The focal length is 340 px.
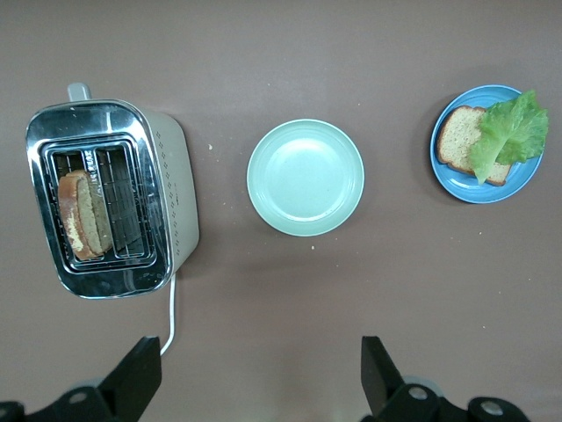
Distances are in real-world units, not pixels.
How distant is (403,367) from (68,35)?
85.1 cm

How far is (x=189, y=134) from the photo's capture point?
583 millimetres

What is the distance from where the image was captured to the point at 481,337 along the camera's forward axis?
67.0 centimetres

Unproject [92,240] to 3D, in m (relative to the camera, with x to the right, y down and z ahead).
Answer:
(-0.226, 0.030, 0.399)

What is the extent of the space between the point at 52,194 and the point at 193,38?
1.077 ft

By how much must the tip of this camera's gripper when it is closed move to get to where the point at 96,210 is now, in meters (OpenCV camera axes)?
(-0.215, -0.067, 0.241)

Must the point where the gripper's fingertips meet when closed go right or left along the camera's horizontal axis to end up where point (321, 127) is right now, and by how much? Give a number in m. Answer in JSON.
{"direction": "right", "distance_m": 0.074}

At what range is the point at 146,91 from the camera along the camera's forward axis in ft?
1.862

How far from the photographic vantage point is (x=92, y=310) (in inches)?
25.23

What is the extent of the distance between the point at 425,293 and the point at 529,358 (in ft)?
0.872

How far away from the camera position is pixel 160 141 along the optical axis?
0.439 m

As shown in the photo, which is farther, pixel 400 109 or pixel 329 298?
pixel 329 298

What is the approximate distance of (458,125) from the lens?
57.0 centimetres

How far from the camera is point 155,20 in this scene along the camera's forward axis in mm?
547

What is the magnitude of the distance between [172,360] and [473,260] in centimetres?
61.2

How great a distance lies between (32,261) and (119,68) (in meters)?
0.384

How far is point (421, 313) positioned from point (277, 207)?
0.349 metres

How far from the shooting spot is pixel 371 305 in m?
0.652

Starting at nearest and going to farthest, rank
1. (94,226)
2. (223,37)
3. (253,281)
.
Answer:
(94,226)
(223,37)
(253,281)

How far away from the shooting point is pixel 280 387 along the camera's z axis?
0.682 metres

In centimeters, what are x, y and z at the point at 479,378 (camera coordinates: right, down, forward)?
(39.8, 33.4, 68.8)

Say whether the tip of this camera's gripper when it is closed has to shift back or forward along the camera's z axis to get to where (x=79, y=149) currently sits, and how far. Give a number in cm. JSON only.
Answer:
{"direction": "forward", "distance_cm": 24.1}

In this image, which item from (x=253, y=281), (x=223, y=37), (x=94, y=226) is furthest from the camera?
(x=253, y=281)

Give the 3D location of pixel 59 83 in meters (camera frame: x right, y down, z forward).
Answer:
(-0.374, -0.218, 0.562)

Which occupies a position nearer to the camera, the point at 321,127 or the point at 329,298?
the point at 321,127

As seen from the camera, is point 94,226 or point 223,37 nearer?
point 94,226

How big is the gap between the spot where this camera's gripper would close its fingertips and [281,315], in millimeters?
504
